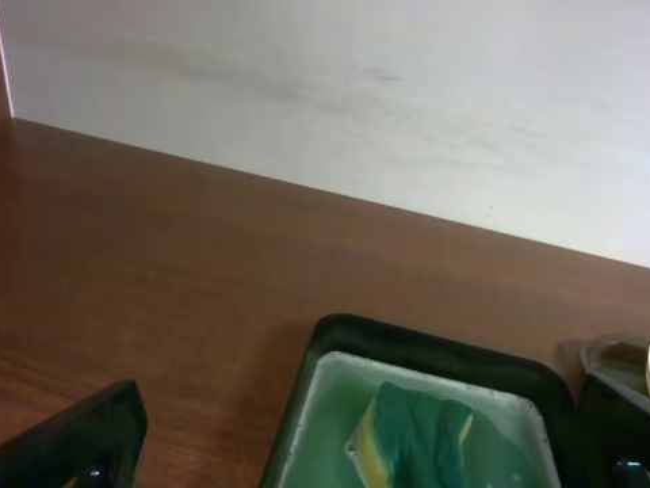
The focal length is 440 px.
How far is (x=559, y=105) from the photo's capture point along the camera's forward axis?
53.2cm

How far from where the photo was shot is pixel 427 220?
614mm

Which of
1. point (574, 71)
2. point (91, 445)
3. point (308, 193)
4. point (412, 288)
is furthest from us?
point (308, 193)

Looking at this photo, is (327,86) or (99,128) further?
(99,128)

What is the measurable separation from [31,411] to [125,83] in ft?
1.652

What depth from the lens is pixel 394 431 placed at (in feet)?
0.855

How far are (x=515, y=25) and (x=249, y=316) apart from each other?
45.2 centimetres

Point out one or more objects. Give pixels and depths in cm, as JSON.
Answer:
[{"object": "sponge", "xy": [420, 433], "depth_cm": 26.1}]

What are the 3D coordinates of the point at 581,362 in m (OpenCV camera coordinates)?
(0.239, 0.111, 0.388)

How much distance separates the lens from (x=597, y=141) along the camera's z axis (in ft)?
1.773

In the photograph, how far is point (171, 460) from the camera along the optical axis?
0.851 feet

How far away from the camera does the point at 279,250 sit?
1.581 ft

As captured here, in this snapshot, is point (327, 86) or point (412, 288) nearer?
point (412, 288)

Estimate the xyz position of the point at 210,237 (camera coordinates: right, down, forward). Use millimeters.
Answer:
(-121, -6, 482)

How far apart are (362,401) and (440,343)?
73 mm

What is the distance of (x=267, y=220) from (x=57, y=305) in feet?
0.782

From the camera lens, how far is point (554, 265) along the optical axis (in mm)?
558

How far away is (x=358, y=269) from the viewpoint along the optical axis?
47.3 cm
